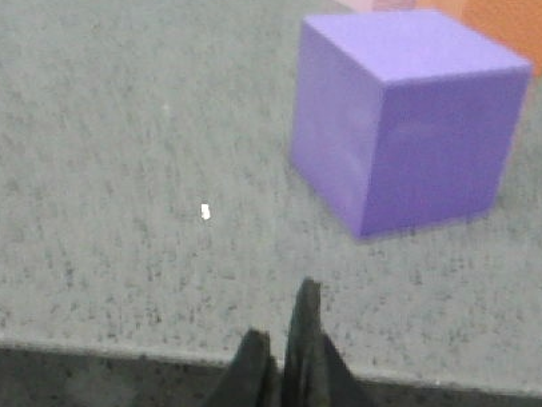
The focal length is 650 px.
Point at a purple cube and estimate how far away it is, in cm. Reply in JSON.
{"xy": [406, 118], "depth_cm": 20.9}
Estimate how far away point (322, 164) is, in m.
0.246
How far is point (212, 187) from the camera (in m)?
0.252
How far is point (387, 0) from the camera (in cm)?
44.6
